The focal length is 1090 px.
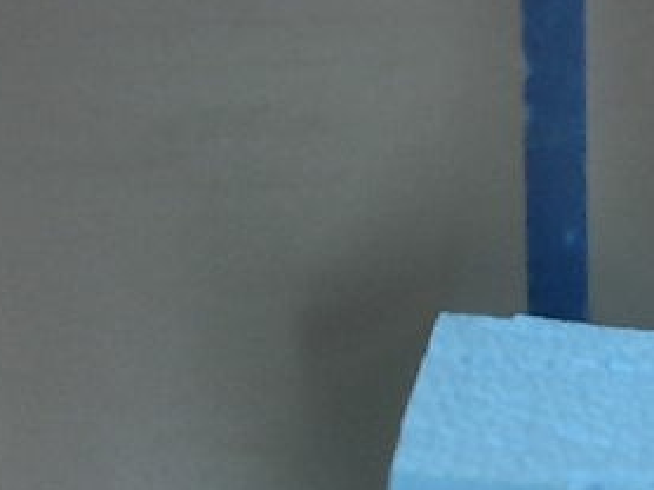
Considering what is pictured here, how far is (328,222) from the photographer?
0.177m

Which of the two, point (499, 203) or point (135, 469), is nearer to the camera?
point (499, 203)

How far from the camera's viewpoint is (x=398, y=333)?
180 mm

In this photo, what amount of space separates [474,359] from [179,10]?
0.070 meters

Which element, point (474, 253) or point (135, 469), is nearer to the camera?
point (474, 253)

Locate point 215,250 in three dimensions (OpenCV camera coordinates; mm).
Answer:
(-18, 1, 182)

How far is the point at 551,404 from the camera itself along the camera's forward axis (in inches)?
5.57

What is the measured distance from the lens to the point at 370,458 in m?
0.187

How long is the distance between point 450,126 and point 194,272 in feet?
0.159

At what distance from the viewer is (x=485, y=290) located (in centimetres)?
17.5

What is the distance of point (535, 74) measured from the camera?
16.4cm

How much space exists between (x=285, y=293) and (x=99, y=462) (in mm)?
46

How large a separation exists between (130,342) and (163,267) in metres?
0.015

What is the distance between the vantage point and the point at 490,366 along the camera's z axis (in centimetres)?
15.4

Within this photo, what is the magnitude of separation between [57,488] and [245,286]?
0.051m

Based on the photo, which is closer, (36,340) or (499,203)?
(499,203)

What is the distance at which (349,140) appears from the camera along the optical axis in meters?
0.173

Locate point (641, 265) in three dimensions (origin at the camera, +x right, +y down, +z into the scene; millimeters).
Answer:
(50, 3, 169)

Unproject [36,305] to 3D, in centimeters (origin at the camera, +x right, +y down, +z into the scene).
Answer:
(-4.7, 1.0, 19.0)

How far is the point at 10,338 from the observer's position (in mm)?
193

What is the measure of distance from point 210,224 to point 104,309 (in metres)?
0.024
